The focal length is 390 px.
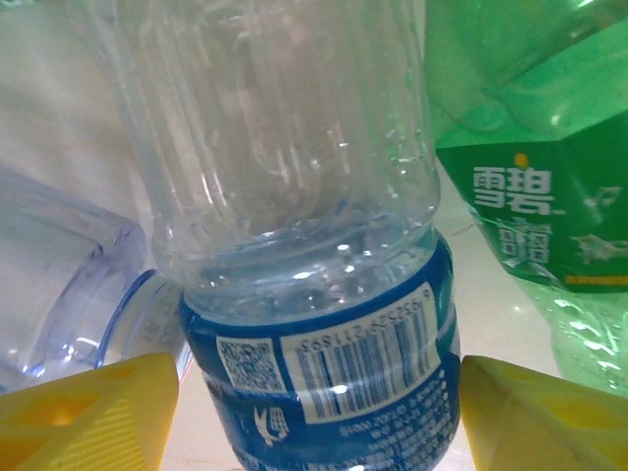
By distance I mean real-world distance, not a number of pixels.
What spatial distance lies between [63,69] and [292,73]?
0.225ft

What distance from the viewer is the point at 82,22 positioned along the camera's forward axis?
10.7 cm

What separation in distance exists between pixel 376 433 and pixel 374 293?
0.03m

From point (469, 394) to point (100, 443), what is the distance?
0.07 meters

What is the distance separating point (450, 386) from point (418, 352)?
0.059 feet

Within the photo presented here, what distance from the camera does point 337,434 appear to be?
0.08 m

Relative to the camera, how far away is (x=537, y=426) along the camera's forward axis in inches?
2.49

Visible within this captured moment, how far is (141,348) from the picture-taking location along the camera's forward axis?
100 mm

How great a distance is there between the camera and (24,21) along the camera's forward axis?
4.26 inches

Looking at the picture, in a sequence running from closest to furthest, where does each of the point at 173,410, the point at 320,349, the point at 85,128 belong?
the point at 320,349 → the point at 173,410 → the point at 85,128

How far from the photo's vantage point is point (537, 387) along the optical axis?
0.242 ft

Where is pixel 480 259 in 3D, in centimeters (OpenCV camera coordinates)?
(5.3, 0.8, 12.3)

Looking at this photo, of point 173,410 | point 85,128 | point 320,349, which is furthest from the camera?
point 85,128

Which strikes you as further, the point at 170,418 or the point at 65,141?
the point at 65,141

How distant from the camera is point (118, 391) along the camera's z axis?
2.80 inches

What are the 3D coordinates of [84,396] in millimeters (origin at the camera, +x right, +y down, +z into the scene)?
(-42, 30, 71)

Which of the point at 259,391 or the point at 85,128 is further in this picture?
the point at 85,128

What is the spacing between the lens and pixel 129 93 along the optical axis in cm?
11.2

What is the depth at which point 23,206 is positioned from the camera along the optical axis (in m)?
0.12

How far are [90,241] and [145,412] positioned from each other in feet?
0.18

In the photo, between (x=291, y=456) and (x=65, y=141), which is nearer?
(x=291, y=456)

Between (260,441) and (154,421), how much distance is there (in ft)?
0.08

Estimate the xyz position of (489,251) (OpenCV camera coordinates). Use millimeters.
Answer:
(55, 5, 122)
